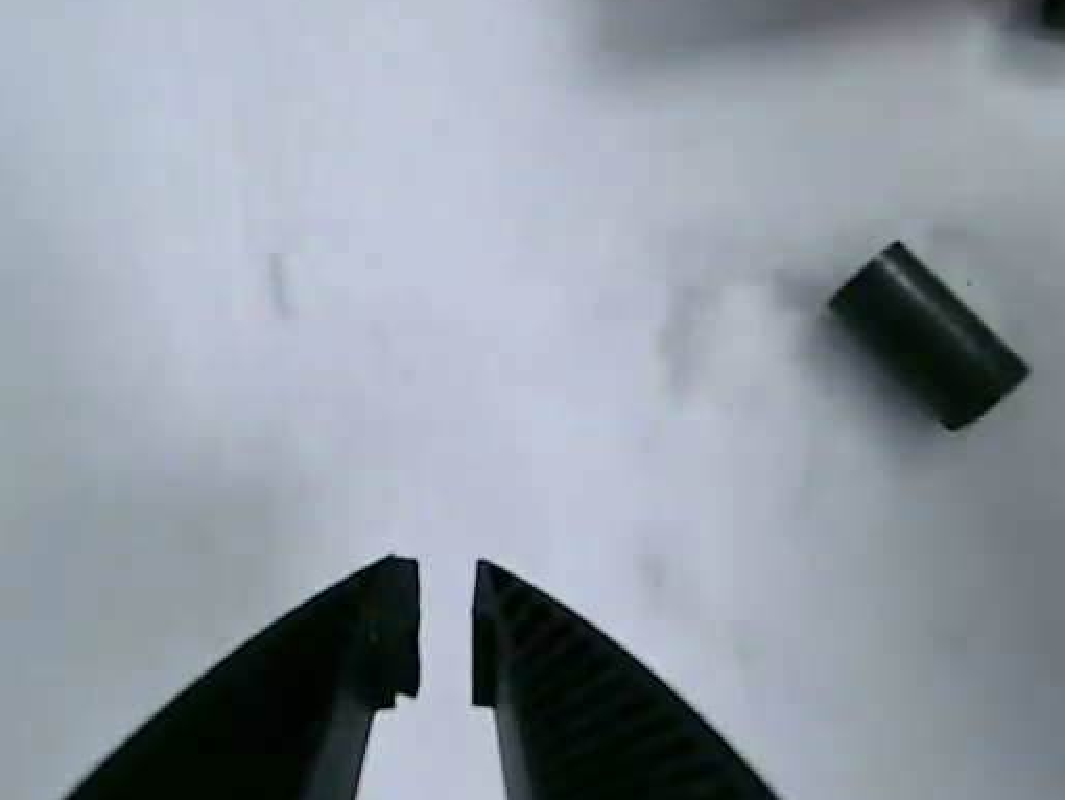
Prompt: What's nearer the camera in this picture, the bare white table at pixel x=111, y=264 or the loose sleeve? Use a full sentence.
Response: Of the bare white table and the loose sleeve, nearest the camera position is the loose sleeve.

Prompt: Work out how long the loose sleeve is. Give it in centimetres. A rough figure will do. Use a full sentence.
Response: The estimate for the length of the loose sleeve is 3 centimetres.

